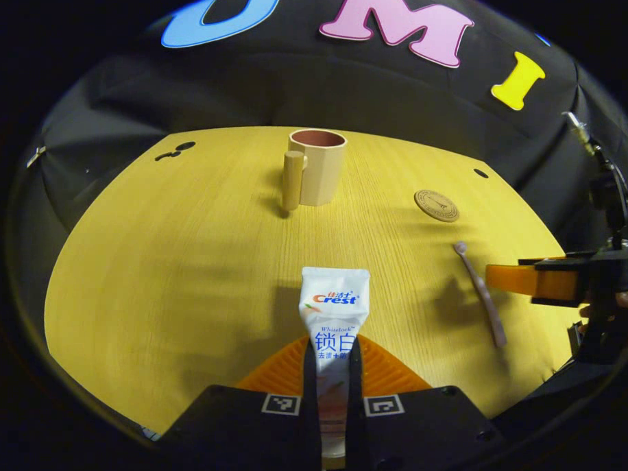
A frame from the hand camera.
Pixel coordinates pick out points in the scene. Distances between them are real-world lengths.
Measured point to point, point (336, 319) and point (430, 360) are 13.2 cm apart.
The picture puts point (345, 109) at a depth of 46.8 cm.
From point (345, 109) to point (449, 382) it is 62.6 cm.
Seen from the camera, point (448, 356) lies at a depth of 16.0 cm.
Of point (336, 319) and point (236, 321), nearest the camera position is point (336, 319).
